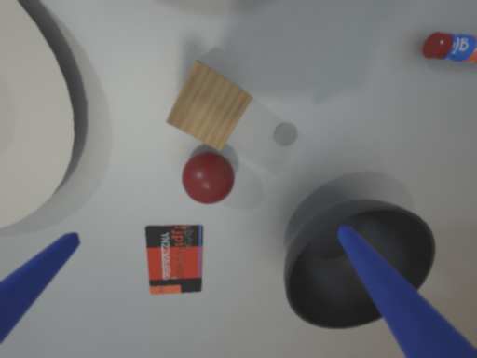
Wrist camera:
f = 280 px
<question>What advance is still needed to bring the fingertips level with the coin (inches)? Use a full sentence.</question>
<answer>Measured along the approach axis, the fingertips are short of the coin by 6.0 inches.</answer>
<question>What lateral offset do the fingertips have to make up to be aligned with the coin (inches)? Use a full sentence.</question>
<answer>The left-right offset of the coin with respect to the end effector is 2.1 inches right.</answer>
<question>Along the tool's pointing axis, how far past the tip is the block (inches)? Use a full sentence.</question>
<answer>The gripper's remaining advance to be level with the block is 3.6 inches.</answer>
<question>how much do we shift the wrist sideways to center the fingers on the bowl seen at (331, 270)
(in inches) Use a full sentence.</question>
<answer>Seen from the wrist camera, the bowl seen at (331, 270) is offset from the fingertips by 4.5 inches right.</answer>
<question>The ball: nearer than 8 inches to the end effector's fingertips? Reply YES or NO.</question>
<answer>YES</answer>
